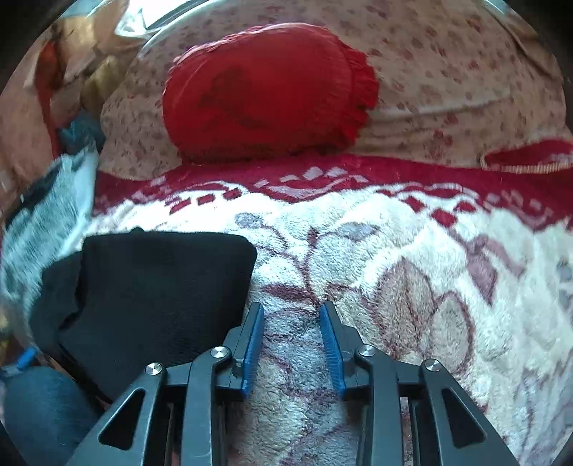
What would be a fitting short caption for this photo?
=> Gripper reaching over a cosy patterned throw
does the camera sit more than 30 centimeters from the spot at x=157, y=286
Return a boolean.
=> False
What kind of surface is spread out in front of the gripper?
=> It is a soft, fuzzy blanket or throw with a floral pattern.
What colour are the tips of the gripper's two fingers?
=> The tips of the gripper's fingers are blue.
